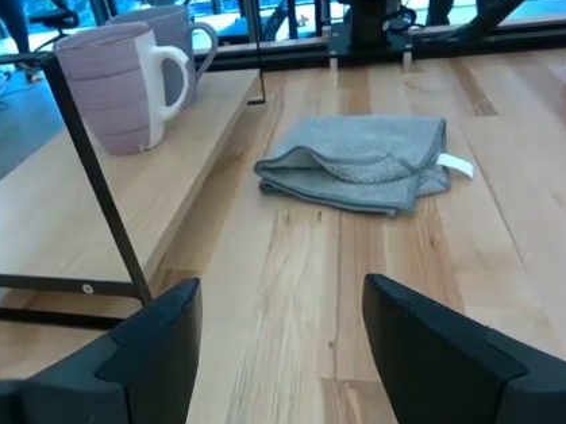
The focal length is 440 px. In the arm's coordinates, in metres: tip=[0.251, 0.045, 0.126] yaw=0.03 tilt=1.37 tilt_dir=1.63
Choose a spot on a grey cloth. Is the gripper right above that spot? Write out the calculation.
Grey cloth: at (350, 162)
Going straight down, the gripper lands: below the image
Error right in the image ≈ 0.076 m
Error up in the image ≈ 0.274 m
Image right, in the arm's axes = (cos(yaw), sin(yaw)) = (cos(0.03), sin(0.03)) = (1.000, 0.030)
Image up, in the arm's axes = (-sin(yaw), cos(yaw)) = (-0.030, 1.000)
Move = error right * image right + error up * image up = 0.076 * (1.000, 0.030) + 0.274 * (-0.030, 1.000) = (0.068, 0.276) m
New position = tip + move = (0.251, 0.045) + (0.068, 0.276) = (0.319, 0.321) m
Length of the move = sqrt(0.068^2 + 0.276^2) = 0.284 m
Lined up (within 0.02 m)? 0.284 >= 0.02, so no
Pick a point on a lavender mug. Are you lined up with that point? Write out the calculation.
Lavender mug: at (114, 57)
Going straight down, the gripper lands: below the image
Error right in the image ≈ -0.111 m
Error up in the image ≈ 0.287 m
Image right, in the arm's axes = (cos(yaw), sin(yaw)) = (cos(0.03), sin(0.03)) = (1.000, 0.030)
Image up, in the arm's axes = (-sin(yaw), cos(yaw)) = (-0.030, 1.000)
Move = error right * image right + error up * image up = -0.111 * (1.000, 0.030) + 0.287 * (-0.030, 1.000) = (-0.120, 0.284) m
New position = tip + move = (0.251, 0.045) + (-0.120, 0.284) = (0.131, 0.329) m
Length of the move = sqrt((-0.120)^2 + 0.284^2) = 0.308 m
Lined up (within 0.02 m)? 0.308 >= 0.02, so no
